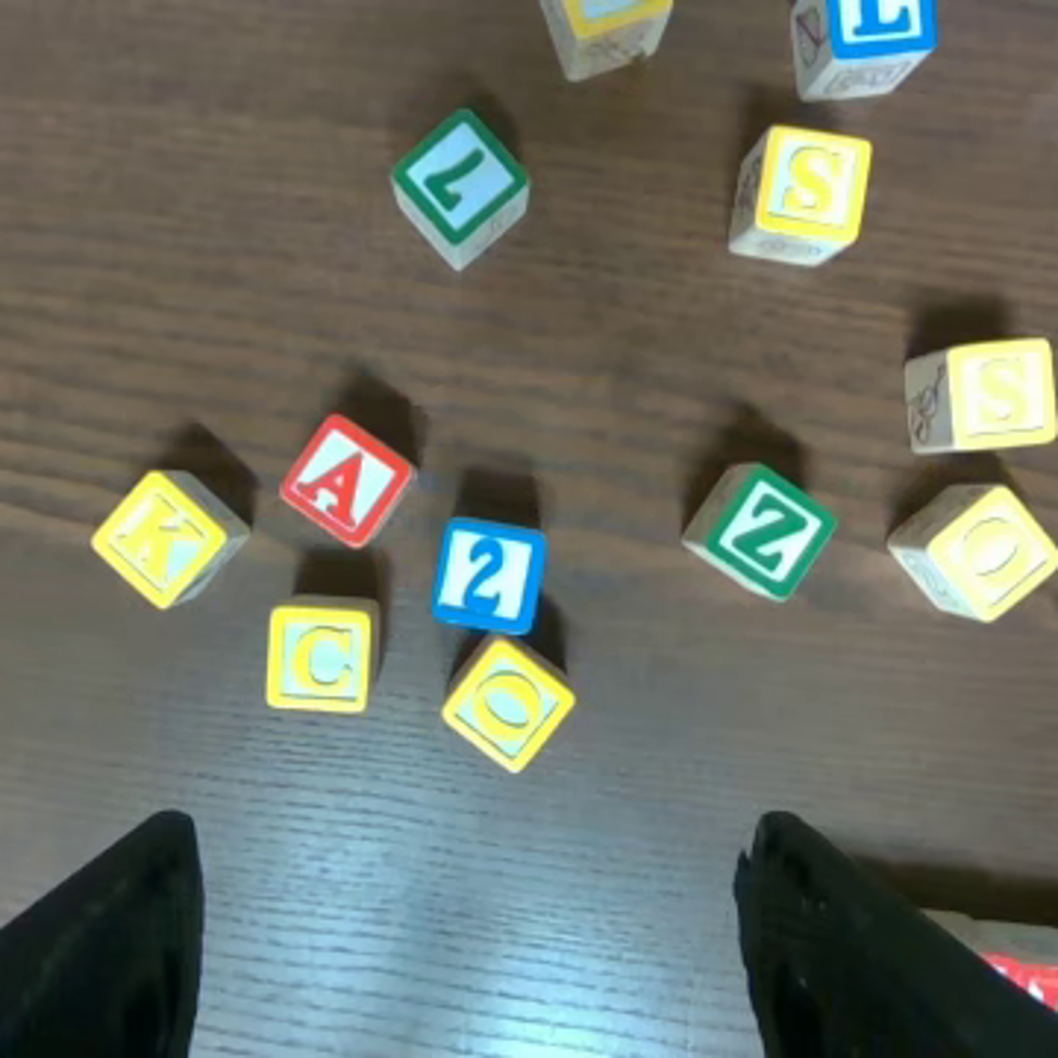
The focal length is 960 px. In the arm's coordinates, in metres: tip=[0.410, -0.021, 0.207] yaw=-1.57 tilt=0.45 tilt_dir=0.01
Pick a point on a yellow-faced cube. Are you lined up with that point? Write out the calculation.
Yellow-faced cube: pixel (509, 700)
Going straight down, the gripper lands at: (459, 629)
Offset right in the picture ≈ 0.015 m
Offset up in the picture ≈ -0.018 m
Picture right, in the arm's axes = (cos(yaw), sin(yaw)) = (cos(-1.57), sin(-1.57)) = (0.001, -1.000)
Picture up, in the arm's axes = (-sin(yaw), cos(yaw)) = (1.000, 0.001)
Move = offset right * picture right + offset up * picture up = 0.015 * (0.001, -1.000) + (-0.018) * (1.000, 0.001) = (-0.018, -0.015) m
Goal = tip + move = (0.410, -0.021) + (-0.018, -0.015) = (0.392, -0.036) m
Distance to move = sqrt((-0.018)^2 + (-0.015)^2) = 0.023 m
Lined up (within 0.02 m)? 0.023 >= 0.02, so no
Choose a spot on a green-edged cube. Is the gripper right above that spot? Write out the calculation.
Green-edged cube: pixel (759, 530)
Going straight down, the gripper lands at: (459, 629)
Offset right in the picture ≈ 0.086 m
Offset up in the picture ≈ 0.033 m
Picture right, in the arm's axes = (cos(yaw), sin(yaw)) = (cos(-1.57), sin(-1.57)) = (0.001, -1.000)
Picture up, in the arm's axes = (-sin(yaw), cos(yaw)) = (1.000, 0.001)
Move = offset right * picture right + offset up * picture up = 0.086 * (0.001, -1.000) + 0.033 * (1.000, 0.001) = (0.033, -0.086) m
Goal = tip + move = (0.410, -0.021) + (0.033, -0.086) = (0.443, -0.107) m
Distance to move = sqrt(0.033^2 + (-0.086)^2) = 0.092 m
Lined up (within 0.02 m)? 0.092 >= 0.02, so no
